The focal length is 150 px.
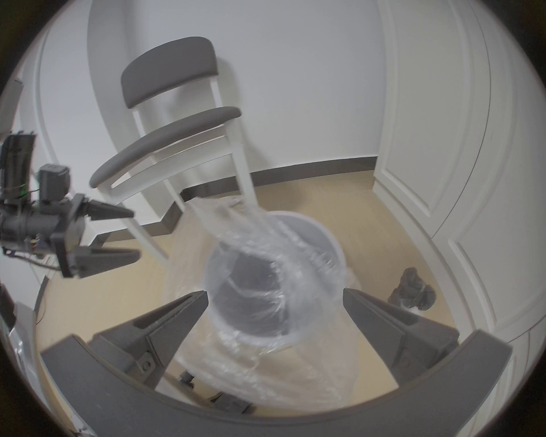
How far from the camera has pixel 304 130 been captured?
0.66m

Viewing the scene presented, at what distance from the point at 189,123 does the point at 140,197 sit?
551 mm

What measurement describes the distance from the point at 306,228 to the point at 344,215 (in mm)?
403

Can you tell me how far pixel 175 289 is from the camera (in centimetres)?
45.2

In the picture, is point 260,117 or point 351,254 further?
point 260,117

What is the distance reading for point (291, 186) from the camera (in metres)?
0.80

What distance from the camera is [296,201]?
0.70 metres

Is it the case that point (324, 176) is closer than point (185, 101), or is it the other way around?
point (185, 101)

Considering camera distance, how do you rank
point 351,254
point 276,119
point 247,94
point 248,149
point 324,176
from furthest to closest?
1. point 324,176
2. point 248,149
3. point 276,119
4. point 247,94
5. point 351,254

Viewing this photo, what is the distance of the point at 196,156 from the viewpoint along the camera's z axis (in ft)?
0.90

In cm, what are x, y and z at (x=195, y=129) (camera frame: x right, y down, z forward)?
(-14.0, -16.3, 22.4)

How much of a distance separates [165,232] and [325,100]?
1037 millimetres

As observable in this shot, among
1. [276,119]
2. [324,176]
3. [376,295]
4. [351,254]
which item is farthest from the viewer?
[324,176]

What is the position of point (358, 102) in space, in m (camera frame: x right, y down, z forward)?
(0.427, -0.577, 0.551)

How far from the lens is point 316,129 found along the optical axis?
2.148 feet

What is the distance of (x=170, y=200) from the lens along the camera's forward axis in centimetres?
70.1

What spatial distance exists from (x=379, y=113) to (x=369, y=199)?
483mm

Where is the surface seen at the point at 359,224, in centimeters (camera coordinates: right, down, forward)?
(34.5, 2.1, 53.6)

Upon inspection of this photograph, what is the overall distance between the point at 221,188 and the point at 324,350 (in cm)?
87.3

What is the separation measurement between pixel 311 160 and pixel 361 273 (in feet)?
2.03

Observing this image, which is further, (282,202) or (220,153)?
(282,202)

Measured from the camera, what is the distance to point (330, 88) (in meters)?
0.52

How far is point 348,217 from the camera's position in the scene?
0.57 metres
